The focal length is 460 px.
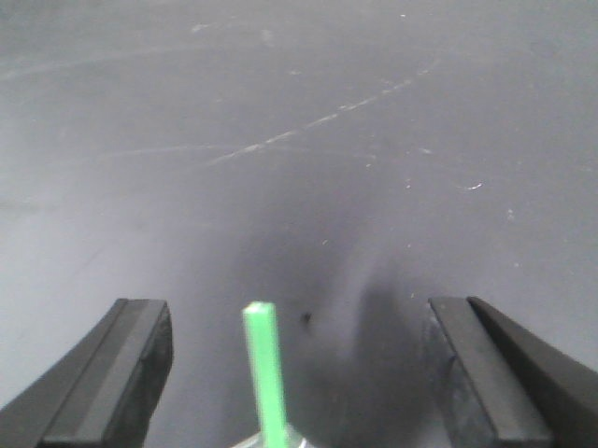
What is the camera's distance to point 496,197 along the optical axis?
0.197 meters

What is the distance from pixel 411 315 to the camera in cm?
17.9

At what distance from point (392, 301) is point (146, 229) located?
0.113 metres

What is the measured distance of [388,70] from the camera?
0.754 feet

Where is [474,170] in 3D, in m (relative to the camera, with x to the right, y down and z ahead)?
(0.077, -0.017, 0.204)

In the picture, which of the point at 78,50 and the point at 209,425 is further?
the point at 78,50

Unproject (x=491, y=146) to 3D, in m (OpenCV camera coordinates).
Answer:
(0.086, -0.028, 0.208)

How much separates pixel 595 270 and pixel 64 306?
217 mm

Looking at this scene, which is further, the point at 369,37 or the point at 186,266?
the point at 369,37

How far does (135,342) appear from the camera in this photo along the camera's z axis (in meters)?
0.091

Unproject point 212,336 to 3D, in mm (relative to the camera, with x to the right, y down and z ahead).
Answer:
(-34, 52, 188)

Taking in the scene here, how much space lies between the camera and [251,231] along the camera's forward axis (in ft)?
0.670

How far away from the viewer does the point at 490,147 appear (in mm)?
207

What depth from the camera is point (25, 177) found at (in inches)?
9.01

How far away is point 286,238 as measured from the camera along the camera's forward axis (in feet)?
0.658

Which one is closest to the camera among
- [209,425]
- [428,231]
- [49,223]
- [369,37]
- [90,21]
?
[209,425]

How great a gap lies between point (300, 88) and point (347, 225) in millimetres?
77

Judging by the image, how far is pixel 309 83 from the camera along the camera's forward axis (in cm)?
23.2

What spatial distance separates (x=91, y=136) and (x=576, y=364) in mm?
226

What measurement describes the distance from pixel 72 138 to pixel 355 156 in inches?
5.60

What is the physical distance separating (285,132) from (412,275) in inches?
3.54

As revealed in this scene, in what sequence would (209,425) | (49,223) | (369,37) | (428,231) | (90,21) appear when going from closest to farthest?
(209,425), (428,231), (49,223), (369,37), (90,21)
